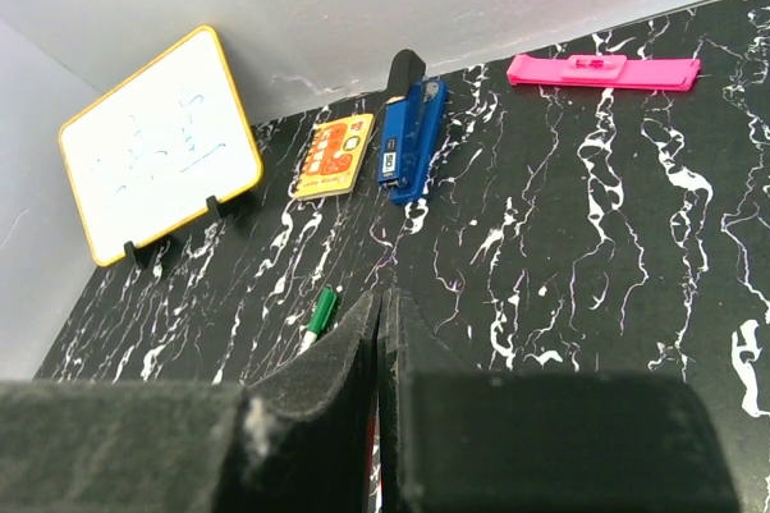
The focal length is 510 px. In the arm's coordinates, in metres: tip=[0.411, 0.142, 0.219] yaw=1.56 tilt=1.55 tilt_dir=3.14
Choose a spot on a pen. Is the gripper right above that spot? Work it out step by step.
Pen: pixel (328, 299)
Where the gripper would land: (575, 455)
Error right in the picture: about -0.182 m
Error up in the picture: about 0.156 m
Picture right, in the arm's axes = (cos(yaw), sin(yaw)) = (cos(1.56), sin(1.56)) = (0.011, 1.000)
Picture up, in the arm's axes = (-sin(yaw), cos(yaw)) = (-1.000, 0.011)
Move = error right * picture right + error up * picture up = -0.182 * (0.011, 1.000) + 0.156 * (-1.000, 0.011) = (-0.158, -0.180) m
Target = tip + move = (0.411, 0.142) + (-0.158, -0.180) = (0.253, -0.038) m
Length of the move = sqrt((-0.158)^2 + (-0.180)^2) = 0.240 m
Lined up (within 0.02 m)? 0.240 >= 0.02, so no
